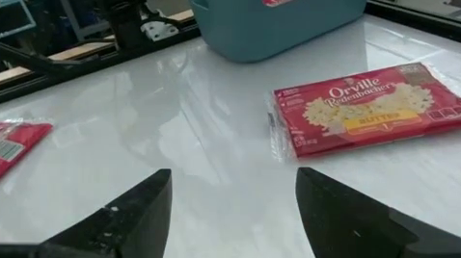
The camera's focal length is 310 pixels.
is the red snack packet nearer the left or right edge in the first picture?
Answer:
right
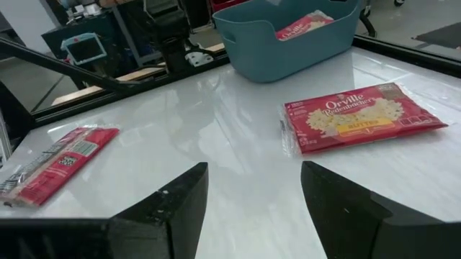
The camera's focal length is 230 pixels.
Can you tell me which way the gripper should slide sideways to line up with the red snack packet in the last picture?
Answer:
right
